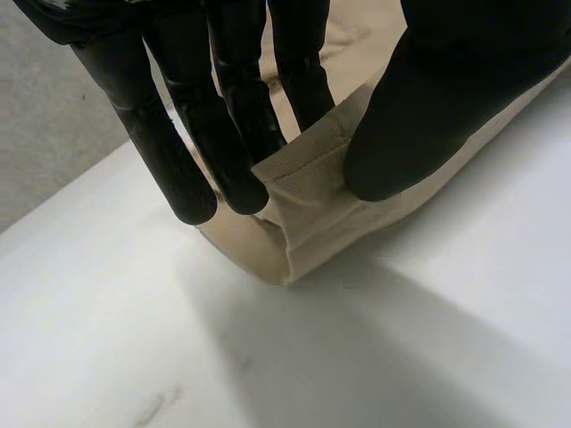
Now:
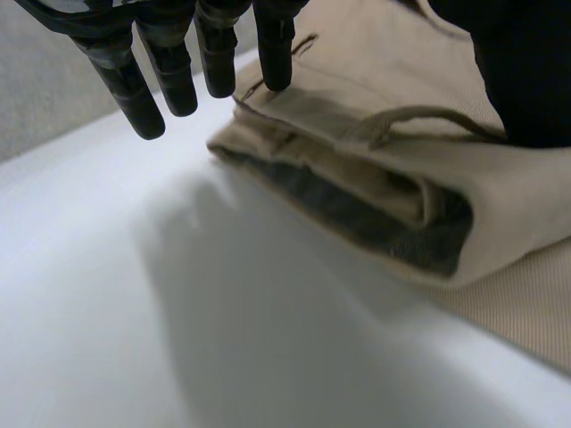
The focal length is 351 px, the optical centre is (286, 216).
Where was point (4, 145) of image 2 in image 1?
[104, 144]
